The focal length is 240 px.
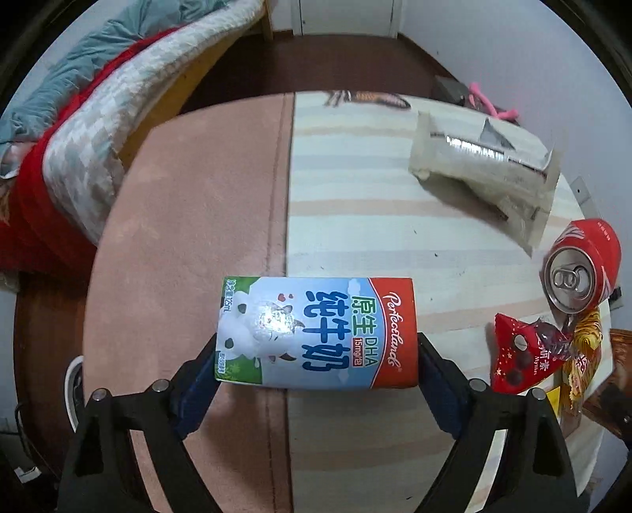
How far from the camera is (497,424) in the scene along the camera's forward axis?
4.7 cm

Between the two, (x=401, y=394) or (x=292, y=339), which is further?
(x=401, y=394)

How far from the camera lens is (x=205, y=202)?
0.556 feet

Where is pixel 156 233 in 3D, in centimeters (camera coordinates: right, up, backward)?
(-12.9, 2.8, -16.2)

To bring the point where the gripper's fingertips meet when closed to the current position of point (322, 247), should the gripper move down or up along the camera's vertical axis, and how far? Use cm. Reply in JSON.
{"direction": "up", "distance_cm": 4.8}

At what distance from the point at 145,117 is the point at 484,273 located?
521 mm

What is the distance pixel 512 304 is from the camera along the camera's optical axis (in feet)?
0.445

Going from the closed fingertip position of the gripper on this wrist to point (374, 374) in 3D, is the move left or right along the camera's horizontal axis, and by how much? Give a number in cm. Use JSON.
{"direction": "right", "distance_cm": 2.3}

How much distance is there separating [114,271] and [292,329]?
173mm

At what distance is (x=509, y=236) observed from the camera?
0.507 ft

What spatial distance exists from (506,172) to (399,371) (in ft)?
0.478

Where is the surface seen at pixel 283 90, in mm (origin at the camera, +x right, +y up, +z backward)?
(-170, 866, -943)

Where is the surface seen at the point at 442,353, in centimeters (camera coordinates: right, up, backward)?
(7.6, -5.2, -12.8)

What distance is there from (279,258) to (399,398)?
0.113m

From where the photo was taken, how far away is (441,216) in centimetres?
16.1

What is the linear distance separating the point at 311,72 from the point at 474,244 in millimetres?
1390

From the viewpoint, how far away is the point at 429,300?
14.0 cm

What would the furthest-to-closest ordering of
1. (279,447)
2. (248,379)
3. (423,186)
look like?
(423,186), (279,447), (248,379)

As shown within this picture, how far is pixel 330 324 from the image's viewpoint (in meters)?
0.096

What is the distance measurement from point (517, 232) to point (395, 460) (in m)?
0.192

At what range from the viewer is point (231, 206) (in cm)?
16.7

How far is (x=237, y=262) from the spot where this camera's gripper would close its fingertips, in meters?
0.068

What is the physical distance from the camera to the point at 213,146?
0.634ft

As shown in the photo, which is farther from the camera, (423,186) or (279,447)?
(423,186)

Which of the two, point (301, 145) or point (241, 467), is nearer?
point (241, 467)

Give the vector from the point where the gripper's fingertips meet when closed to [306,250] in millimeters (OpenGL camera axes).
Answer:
(-7, 46, -22)

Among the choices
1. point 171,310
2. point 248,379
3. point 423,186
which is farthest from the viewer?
point 423,186
